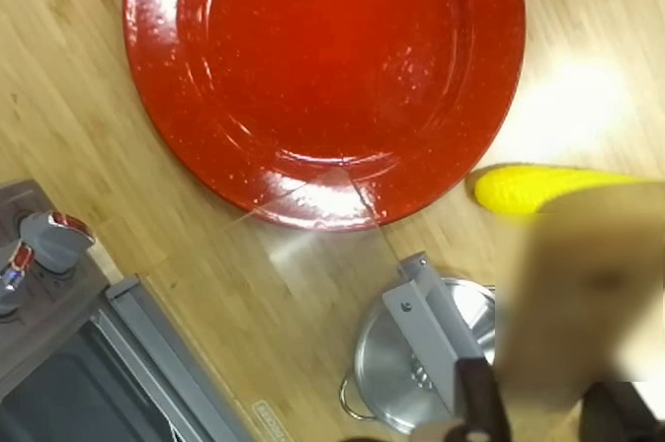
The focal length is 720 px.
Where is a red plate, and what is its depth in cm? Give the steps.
Position in the image: (323, 66)
Edges: (141, 95), (512, 95)
Size in pixels = 512 - 141 = 371 px
Real size ≈ 24.5 cm
Depth = focal length · real size / size in pixels = 720 · 24.5 / 371 = 47.5 cm
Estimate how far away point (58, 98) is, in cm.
48.4
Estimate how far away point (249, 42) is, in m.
0.48
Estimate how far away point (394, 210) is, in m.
0.51
